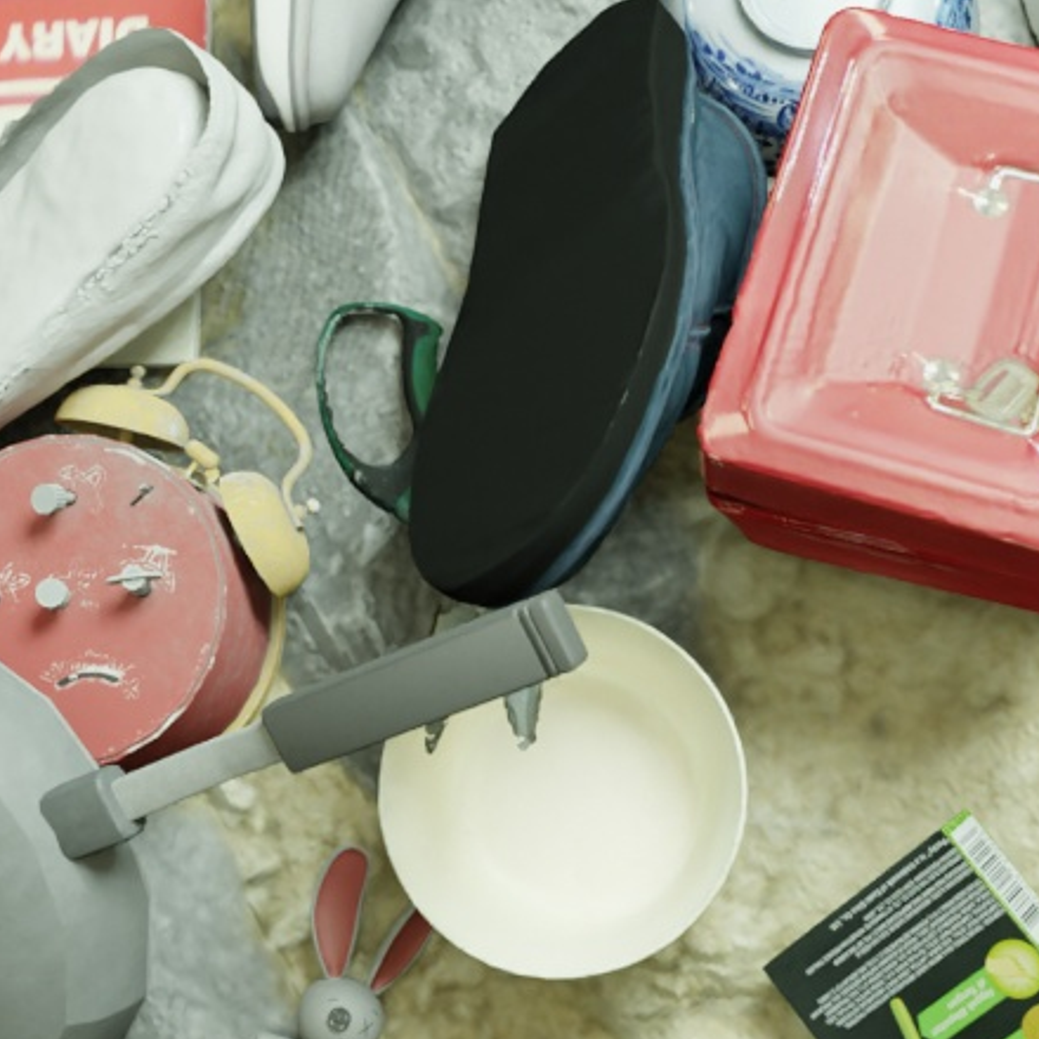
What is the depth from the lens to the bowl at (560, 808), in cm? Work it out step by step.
Edges: (419, 913), (719, 690)
Physical size across the line of sight: about 12.1 cm
Size in pixels = sqrt((719 - 419)^2 + (913 - 690)^2) = 374 px
Focal length: about 2170 px
Depth = focal length * physical size / size in pixels = 2170 * 12.1 / 374 = 70.2 cm
